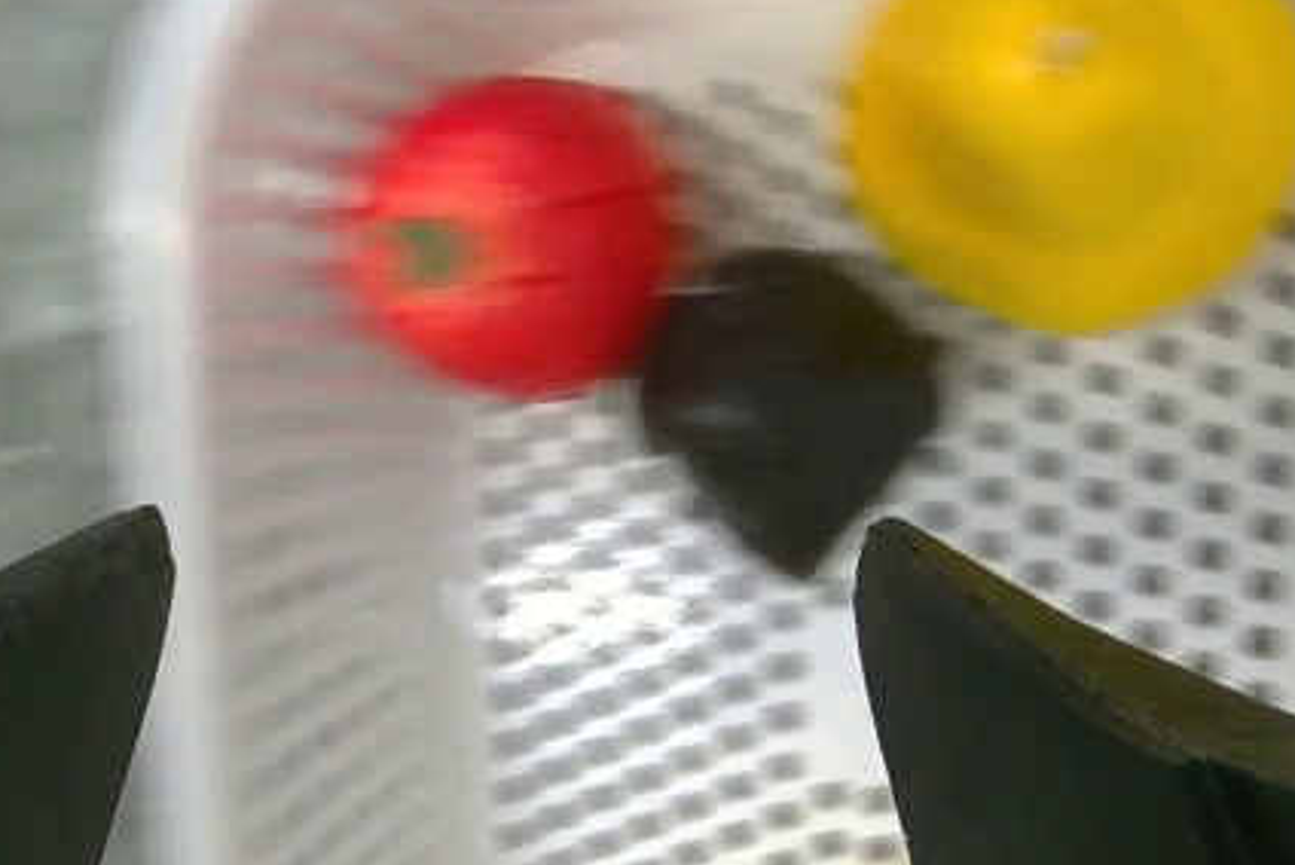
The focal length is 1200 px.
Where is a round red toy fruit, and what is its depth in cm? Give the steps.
Position in the image: (511, 227)
Edge pixels: (352, 236), (670, 236)
Apparent size = 670 − 352 = 318 px
Physical size ≈ 5.7 cm
Distance from the camera = focal length × physical size / apparent size = 1200 × 5.7 / 318 = 21.5 cm
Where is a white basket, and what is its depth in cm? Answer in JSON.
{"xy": [526, 823], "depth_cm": 29.1}
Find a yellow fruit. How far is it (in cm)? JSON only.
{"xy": [1082, 84], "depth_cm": 16.1}
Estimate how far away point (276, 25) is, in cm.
20.3
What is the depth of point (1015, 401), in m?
0.248
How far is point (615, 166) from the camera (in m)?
0.212
